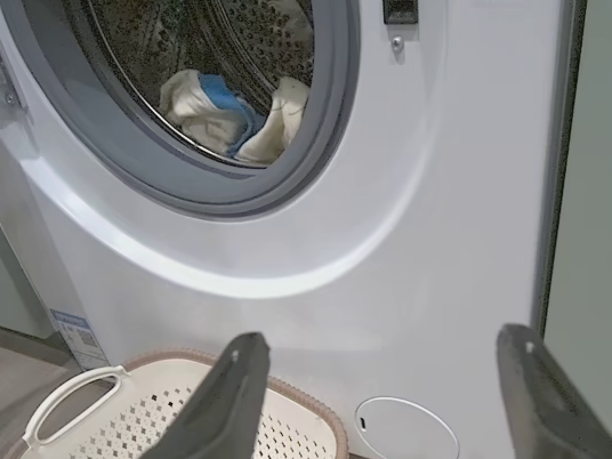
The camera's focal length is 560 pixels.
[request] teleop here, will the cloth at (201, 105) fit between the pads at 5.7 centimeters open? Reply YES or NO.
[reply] NO
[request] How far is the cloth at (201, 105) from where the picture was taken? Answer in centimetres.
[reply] 53.3
